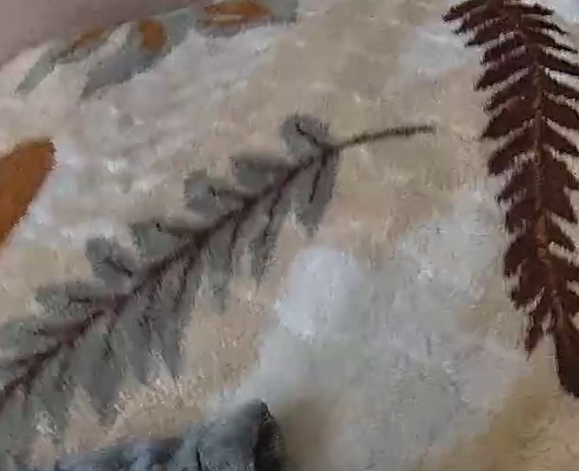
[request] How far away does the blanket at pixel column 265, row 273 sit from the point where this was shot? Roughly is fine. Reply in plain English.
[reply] Roughly 172 mm.
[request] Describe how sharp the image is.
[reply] The image is somewhat soft and grainy, with fine details blurred.
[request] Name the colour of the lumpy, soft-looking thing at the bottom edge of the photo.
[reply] It is dark bluish grey.
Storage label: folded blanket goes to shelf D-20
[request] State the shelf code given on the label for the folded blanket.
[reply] The shelf code is D-20.
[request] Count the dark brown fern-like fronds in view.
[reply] There is one dark brown fern-like frond.
